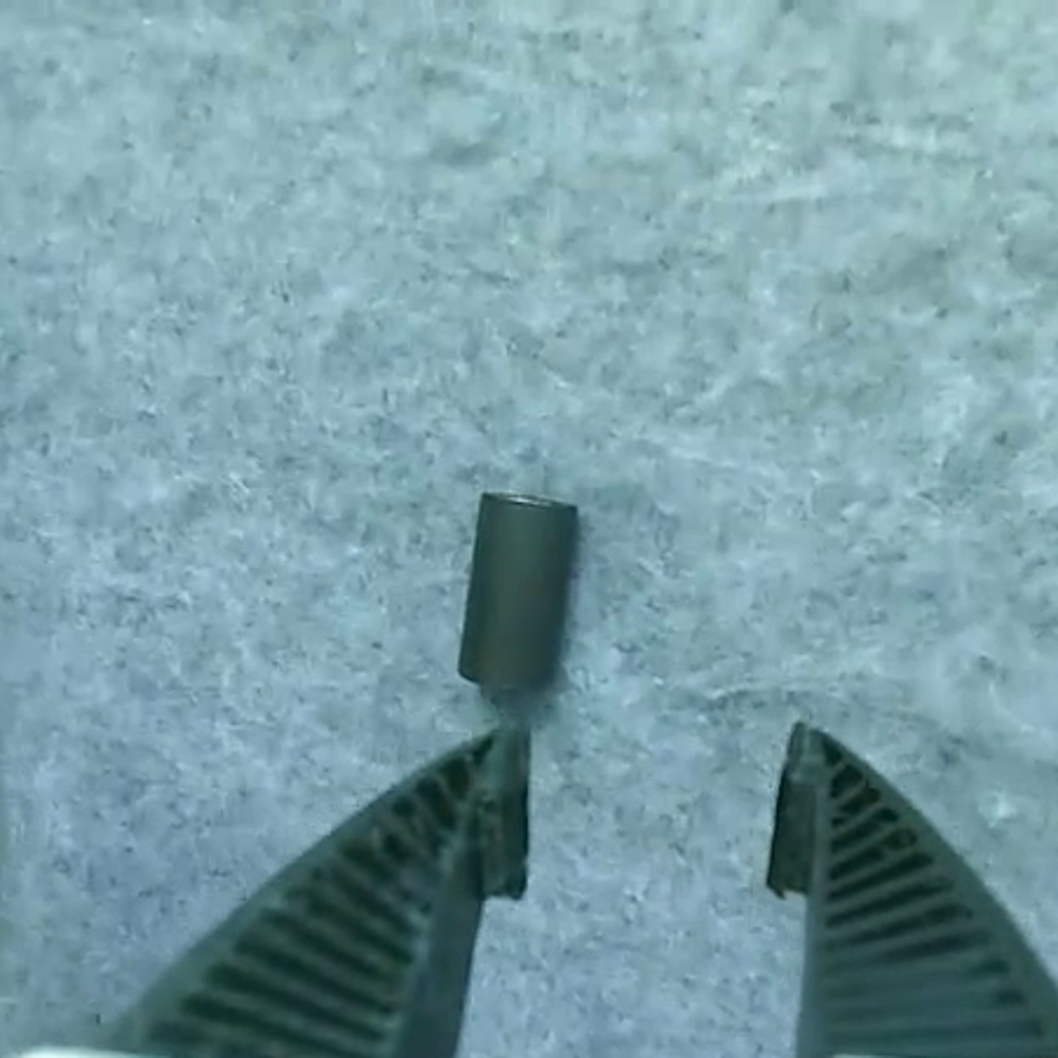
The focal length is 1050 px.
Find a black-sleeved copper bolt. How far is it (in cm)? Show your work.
Position in the image: (524, 533)
Edges: (505, 691), (531, 495)
Size in the image = sqrt((531 - 505)**2 + (691 - 495)**2) = 198 px
Physical size ~ 3.5 cm
Distance from the camera = focal length * physical size / size in the image = 1050 * 3.5 / 198 = 18.6 cm
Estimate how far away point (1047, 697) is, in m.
0.17
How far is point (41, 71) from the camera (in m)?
0.23
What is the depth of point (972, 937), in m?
0.09
